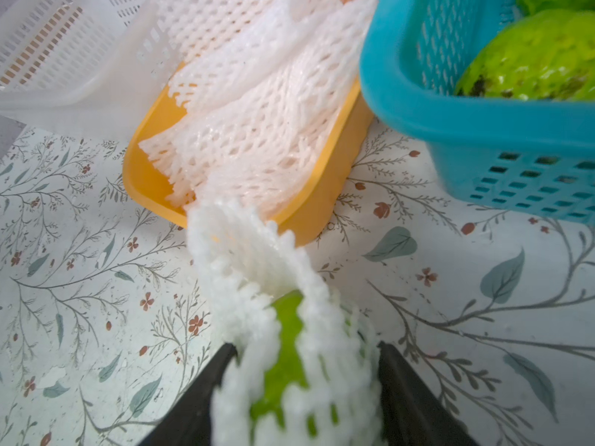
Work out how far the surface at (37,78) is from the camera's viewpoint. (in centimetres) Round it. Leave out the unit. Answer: 37
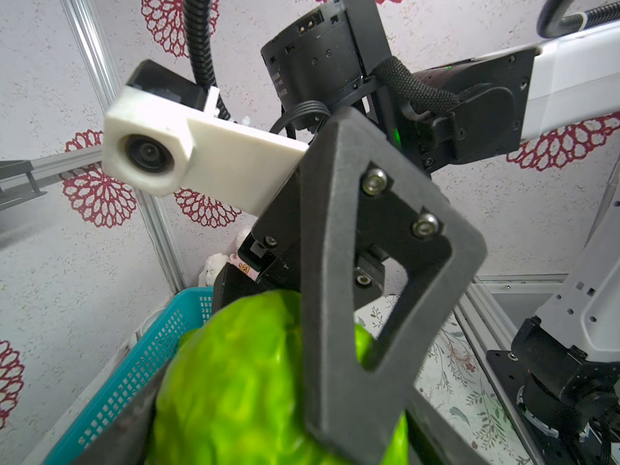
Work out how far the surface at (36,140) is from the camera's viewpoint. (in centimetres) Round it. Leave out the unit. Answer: 41
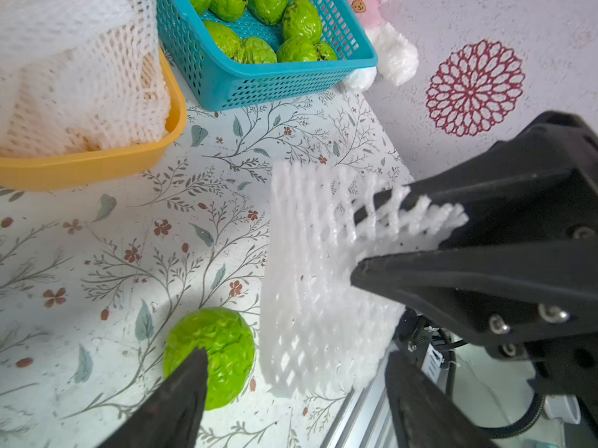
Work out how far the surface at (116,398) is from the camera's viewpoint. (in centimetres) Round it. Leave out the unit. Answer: 19
